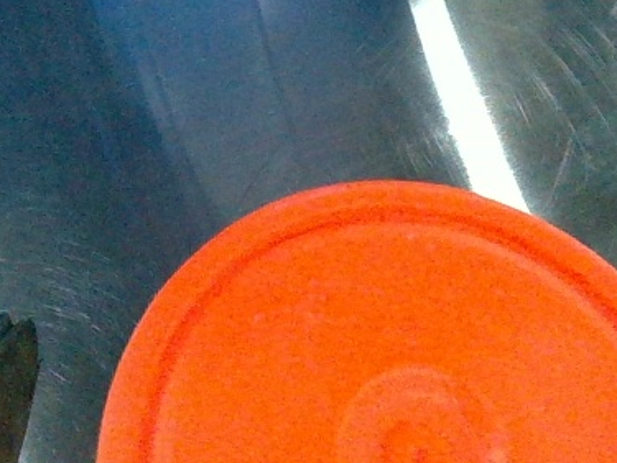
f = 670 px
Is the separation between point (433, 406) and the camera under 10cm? Yes
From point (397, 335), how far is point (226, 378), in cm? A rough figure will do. Roughly 2cm
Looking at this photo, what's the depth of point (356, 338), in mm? Roughly 67mm
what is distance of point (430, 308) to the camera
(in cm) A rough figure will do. Roughly 7cm
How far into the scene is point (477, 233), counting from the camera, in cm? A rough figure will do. Roughly 7cm
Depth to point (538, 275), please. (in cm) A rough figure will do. Roughly 7cm
